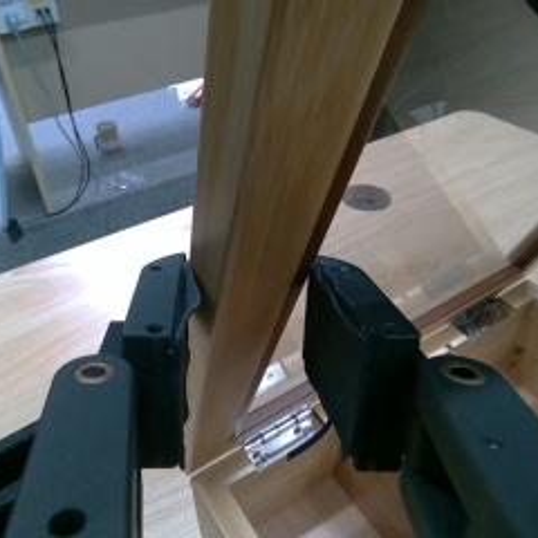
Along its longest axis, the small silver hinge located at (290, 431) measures 39 mm.
